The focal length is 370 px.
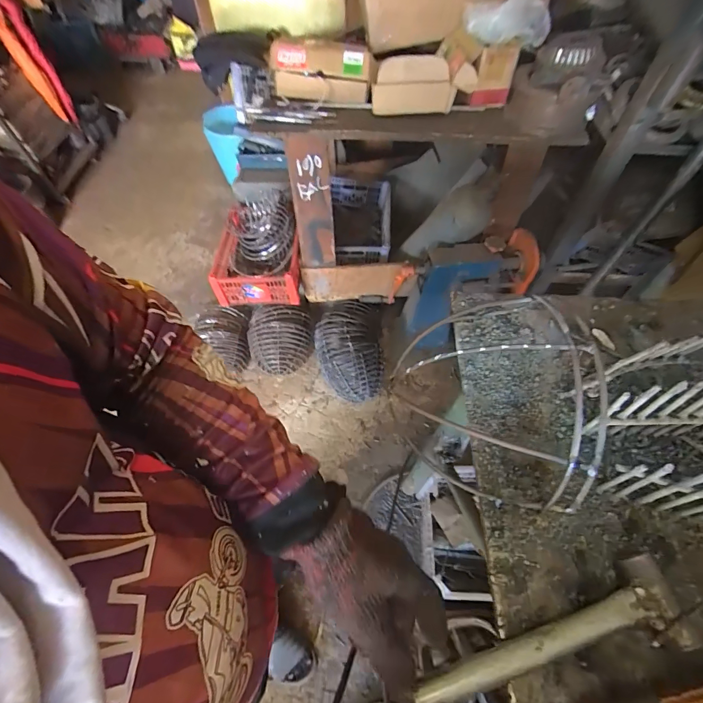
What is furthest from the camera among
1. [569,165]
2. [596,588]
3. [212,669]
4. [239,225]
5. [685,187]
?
[239,225]

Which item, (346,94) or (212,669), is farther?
(346,94)

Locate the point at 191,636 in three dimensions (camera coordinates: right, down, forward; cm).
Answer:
(-9.8, 17.5, 23.0)

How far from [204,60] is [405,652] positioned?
1.882 metres

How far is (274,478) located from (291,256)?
1.288 meters

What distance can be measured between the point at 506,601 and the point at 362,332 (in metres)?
1.102

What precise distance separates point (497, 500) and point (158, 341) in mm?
348

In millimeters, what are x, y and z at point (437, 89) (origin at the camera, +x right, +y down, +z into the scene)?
(230, -699, 1000)

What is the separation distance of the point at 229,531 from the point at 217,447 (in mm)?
65

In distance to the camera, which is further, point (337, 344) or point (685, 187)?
point (337, 344)

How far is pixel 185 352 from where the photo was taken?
0.308 metres

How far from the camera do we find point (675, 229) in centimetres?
106.0

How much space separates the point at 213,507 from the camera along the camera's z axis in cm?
29.3

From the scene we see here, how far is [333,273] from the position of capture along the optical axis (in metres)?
1.442

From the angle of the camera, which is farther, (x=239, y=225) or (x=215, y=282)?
(x=239, y=225)

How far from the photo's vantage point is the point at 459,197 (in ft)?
4.192

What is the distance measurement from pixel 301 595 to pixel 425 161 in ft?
5.598

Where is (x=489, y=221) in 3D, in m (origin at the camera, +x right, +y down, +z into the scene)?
(0.462, -0.436, 1.252)

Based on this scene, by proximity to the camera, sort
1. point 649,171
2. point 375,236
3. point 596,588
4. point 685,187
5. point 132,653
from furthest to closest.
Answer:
point 375,236, point 649,171, point 685,187, point 596,588, point 132,653

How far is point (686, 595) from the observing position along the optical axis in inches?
13.64

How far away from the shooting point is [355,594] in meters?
0.272

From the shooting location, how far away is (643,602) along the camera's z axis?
323 millimetres

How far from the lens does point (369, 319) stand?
144.1cm
